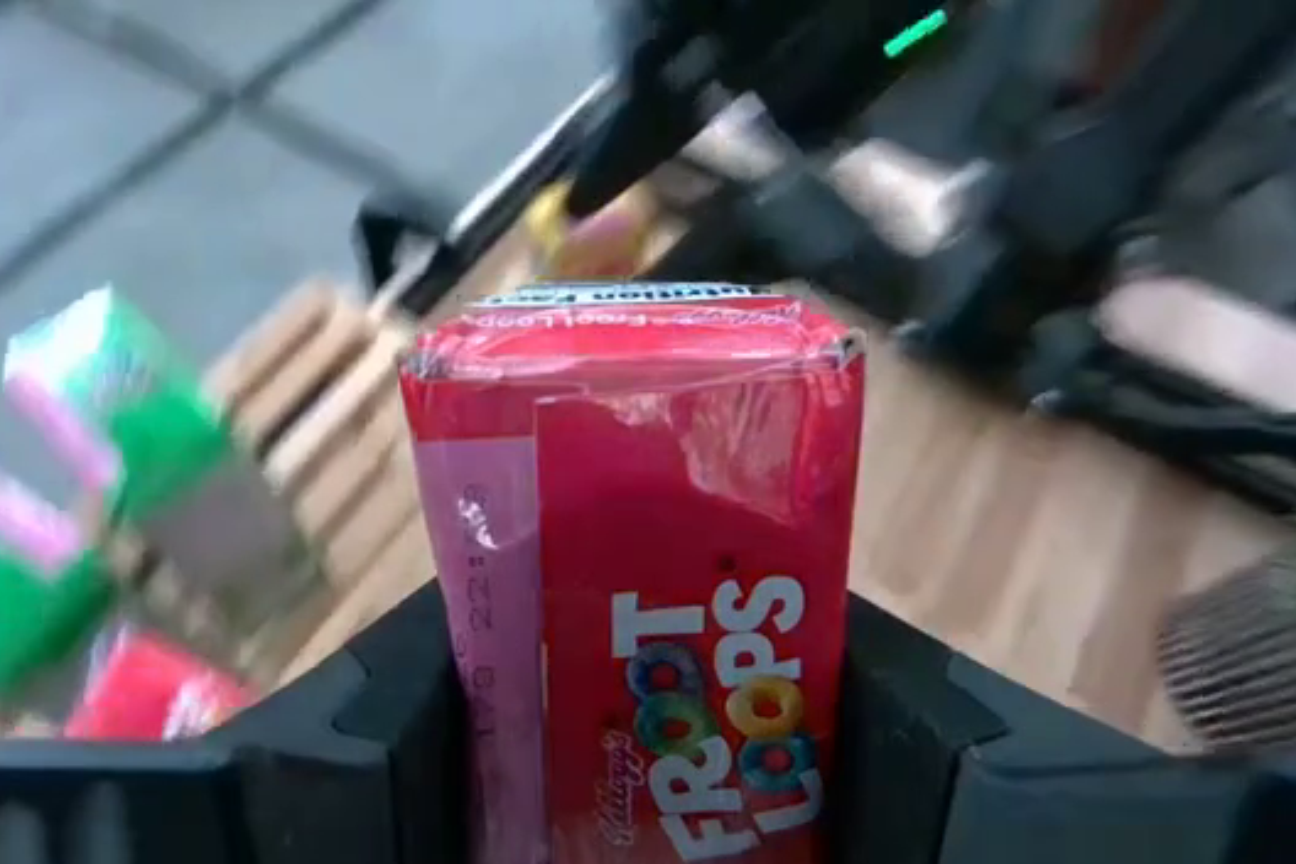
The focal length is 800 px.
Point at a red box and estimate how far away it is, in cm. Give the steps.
Location: (634, 413)
Edges: (445, 584), (843, 584)
Size in pixels = 843 − 445 = 398 px
Real size ≈ 3.4 cm
Distance = focal length × real size / size in pixels = 800 × 3.4 / 398 = 6.8 cm
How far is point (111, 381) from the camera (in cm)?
22.5
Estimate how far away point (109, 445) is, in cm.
21.6
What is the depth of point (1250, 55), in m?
0.40
